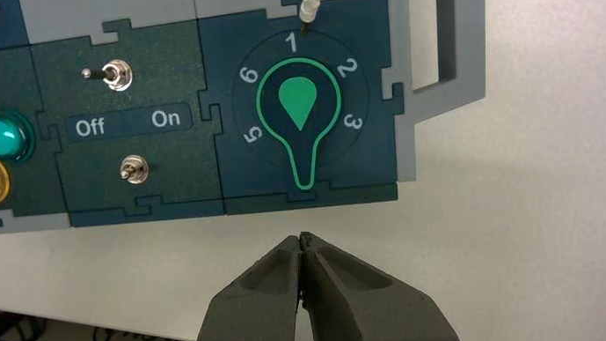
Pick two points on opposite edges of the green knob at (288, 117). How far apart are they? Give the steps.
True span: about 3.8 cm
Edges: (256, 105), (328, 132)
Span in pixels = sqrt((328 - 256)^2 + (132 - 105)^2) = 77 px
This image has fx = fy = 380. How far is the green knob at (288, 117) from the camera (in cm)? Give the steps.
Distance = focal length * true span / span in pixels = 380 * 3.8 / 77 = 18.8 cm
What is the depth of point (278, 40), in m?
0.20
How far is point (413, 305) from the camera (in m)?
0.08
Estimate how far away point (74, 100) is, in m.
0.21
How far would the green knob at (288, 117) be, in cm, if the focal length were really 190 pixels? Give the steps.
Distance = focal length * true span / span in pixels = 190 * 3.8 / 77 = 9.4 cm
